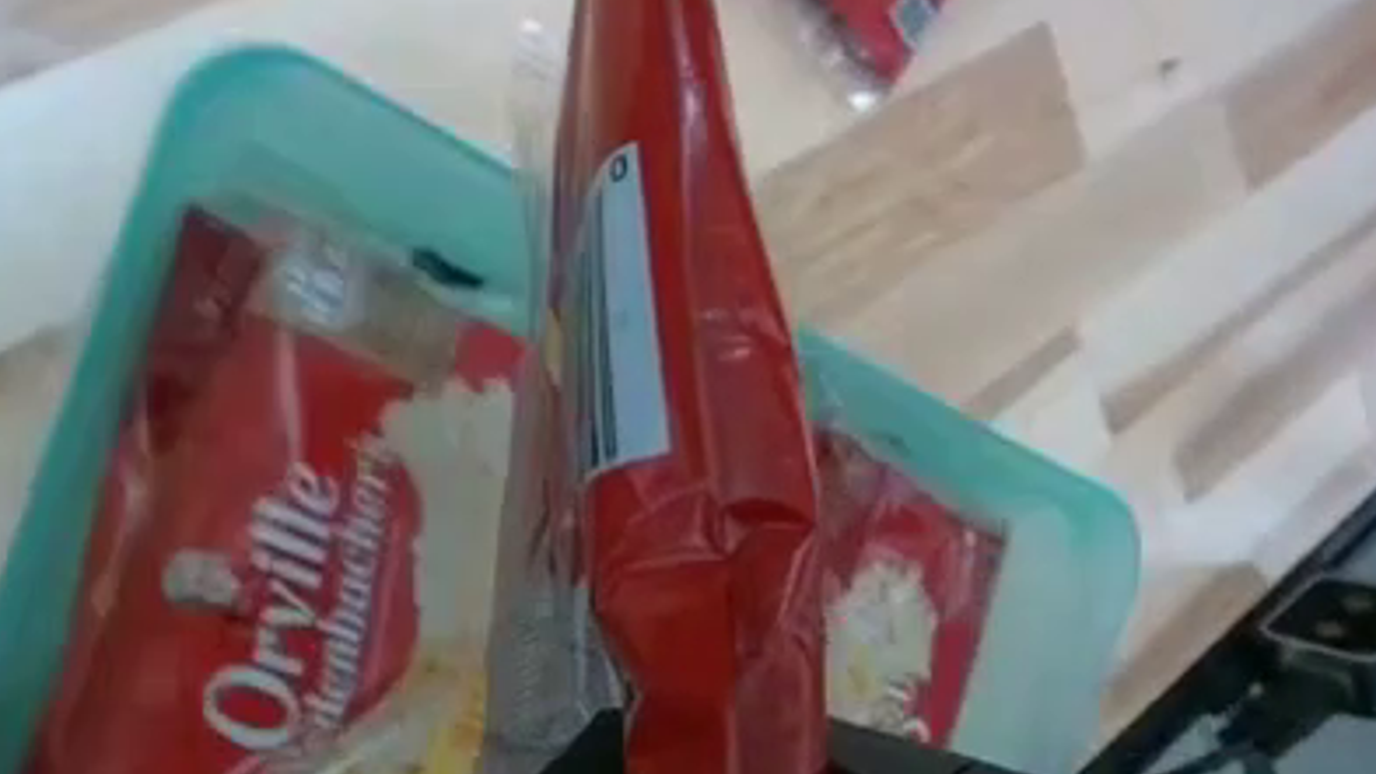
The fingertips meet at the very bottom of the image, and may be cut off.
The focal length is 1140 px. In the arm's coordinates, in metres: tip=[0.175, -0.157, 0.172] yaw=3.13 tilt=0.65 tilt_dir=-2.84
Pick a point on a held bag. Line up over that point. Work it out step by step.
Held bag: pixel (673, 376)
Spot straight below the gripper: (241, 575)
Error right in the image ≈ -0.014 m (as if seen from straight overhead; perspective puts the point's pixel right of the landing spot)
Error up in the image ≈ 0.036 m
Image right, in the arm's axes = (cos(yaw), sin(yaw)) = (cos(3.13), sin(3.13)) = (-1.000, 0.012)
Image up, in the arm's axes = (-sin(yaw), cos(yaw)) = (-0.012, -1.000)
Move = error right × image right + error up × image up = -0.014 × (-1.000, 0.012) + 0.036 × (-0.012, -1.000) = (0.014, -0.036) m
New position = tip + move = (0.175, -0.157) + (0.014, -0.036) = (0.189, -0.193) m
Length of the move = √(0.014² + (-0.036)²) = 0.039 m
Lined up already (within 0.02 m)? 0.039 ≥ 0.02, so no
